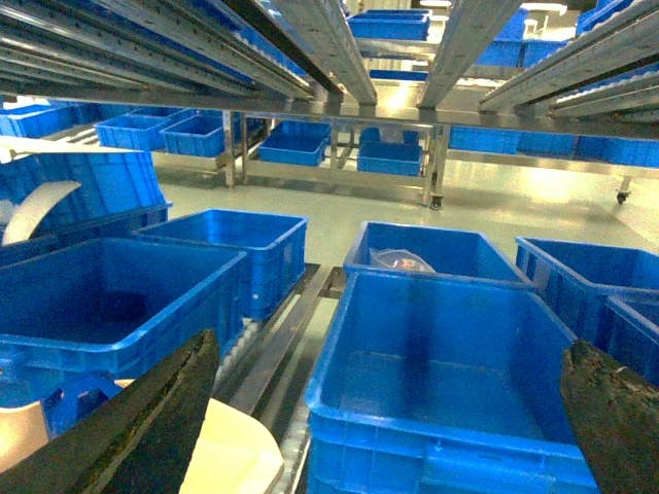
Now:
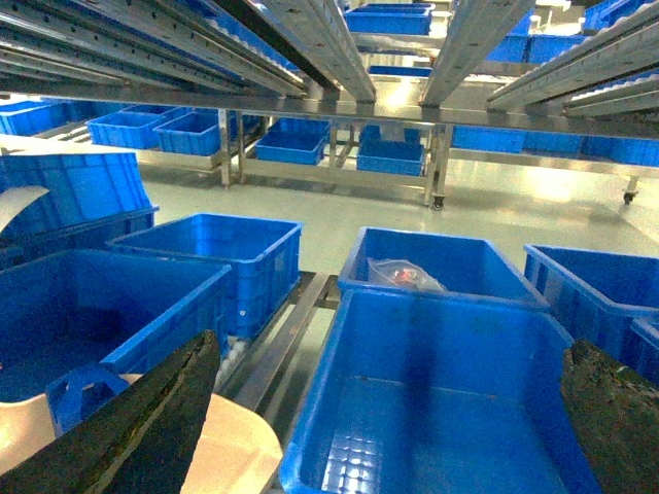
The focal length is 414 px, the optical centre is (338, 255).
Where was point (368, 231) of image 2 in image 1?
[369, 224]
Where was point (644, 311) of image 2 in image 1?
[617, 289]
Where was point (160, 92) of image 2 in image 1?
[175, 94]
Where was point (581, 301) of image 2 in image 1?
[564, 284]
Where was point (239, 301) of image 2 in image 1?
[252, 285]
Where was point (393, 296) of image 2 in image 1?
[394, 278]
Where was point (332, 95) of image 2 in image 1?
[336, 97]
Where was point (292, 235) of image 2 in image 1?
[299, 227]
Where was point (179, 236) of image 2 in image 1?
[193, 229]
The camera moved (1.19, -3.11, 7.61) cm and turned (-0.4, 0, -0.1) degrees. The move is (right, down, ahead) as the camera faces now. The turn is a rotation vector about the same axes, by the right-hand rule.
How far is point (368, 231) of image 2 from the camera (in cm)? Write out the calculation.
In image 1: (369, 224)
Lens distortion: small
With the camera's turn undone = (369, 224) rotated by (0.4, 0, 0.1) degrees = (369, 221)
Shift in y = 221 - 231 = -10 px
Pixels from centre = 221 - 255 = -34 px
Depth = (focal length * move down - pixels from centre * move ahead) / shift = (414 * (-3.11) - (-34) * 7.61) / (-10) = (-1287.54 - (-258.74)) / (-10) = -1028.8 / (-10) = 102.9 cm
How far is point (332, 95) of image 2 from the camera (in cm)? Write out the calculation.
In image 1: (336, 97)
Lens distortion: small
With the camera's turn undone = (336, 97) rotated by (0.4, 0, 0.1) degrees = (336, 94)
Shift in x = 336 - 332 = 4 px, too small to triangulate
Depth by eye ~ 98.1 cm
